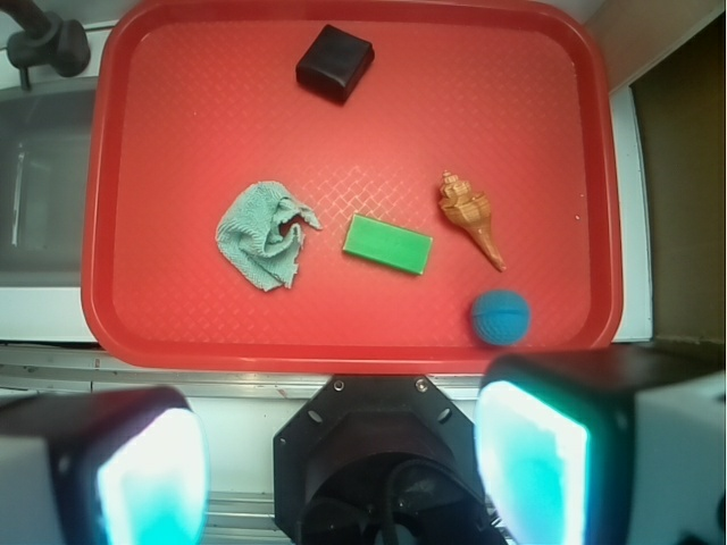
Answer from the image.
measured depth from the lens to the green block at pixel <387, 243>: 273 mm
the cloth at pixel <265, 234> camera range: 256 mm
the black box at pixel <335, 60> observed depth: 275 mm
